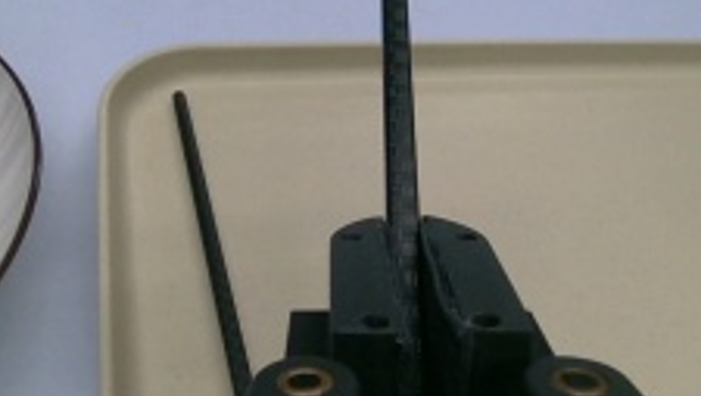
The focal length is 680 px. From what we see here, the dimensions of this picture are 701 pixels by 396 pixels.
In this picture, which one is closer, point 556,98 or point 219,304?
point 219,304

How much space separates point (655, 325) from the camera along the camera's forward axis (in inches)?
7.98

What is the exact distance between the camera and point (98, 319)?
0.176 m

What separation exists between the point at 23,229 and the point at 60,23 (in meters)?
0.137

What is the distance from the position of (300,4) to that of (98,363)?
0.614 ft

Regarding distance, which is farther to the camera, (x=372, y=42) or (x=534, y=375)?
(x=372, y=42)

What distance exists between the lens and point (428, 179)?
23.2 centimetres

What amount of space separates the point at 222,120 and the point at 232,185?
0.105 ft

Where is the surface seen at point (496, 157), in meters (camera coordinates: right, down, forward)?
(0.052, -0.014, 0.245)

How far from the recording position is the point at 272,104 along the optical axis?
0.246 m

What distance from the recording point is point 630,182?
0.814ft

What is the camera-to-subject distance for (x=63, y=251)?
189 mm

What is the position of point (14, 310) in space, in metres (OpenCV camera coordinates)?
(-0.088, 0.029, 0.173)

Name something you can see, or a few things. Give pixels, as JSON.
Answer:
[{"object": "black chopstick", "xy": [394, 63]}]

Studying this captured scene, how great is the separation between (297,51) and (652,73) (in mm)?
158

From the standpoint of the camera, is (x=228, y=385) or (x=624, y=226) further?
(x=624, y=226)

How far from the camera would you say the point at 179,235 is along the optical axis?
7.73 inches

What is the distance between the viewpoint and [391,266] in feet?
0.306
